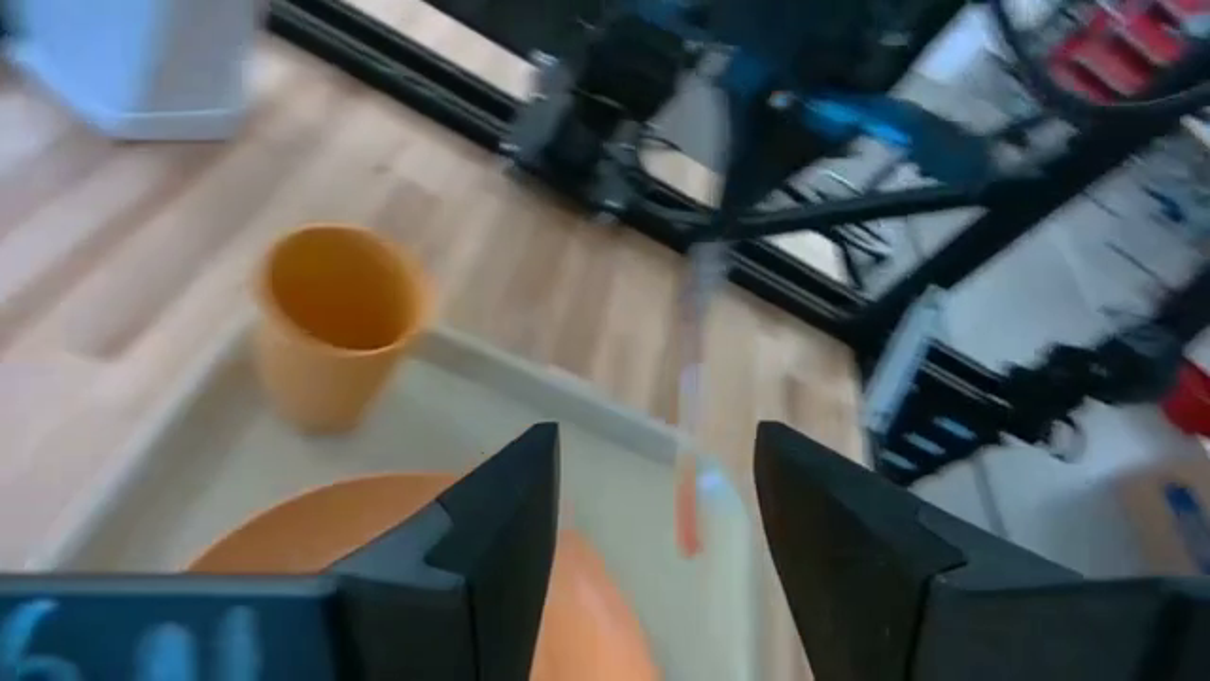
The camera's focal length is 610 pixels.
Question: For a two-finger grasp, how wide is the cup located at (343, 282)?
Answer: About 7.3 centimetres.

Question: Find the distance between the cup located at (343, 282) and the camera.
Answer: About 32.6 centimetres.

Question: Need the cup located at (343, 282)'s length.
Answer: About 10.6 centimetres.

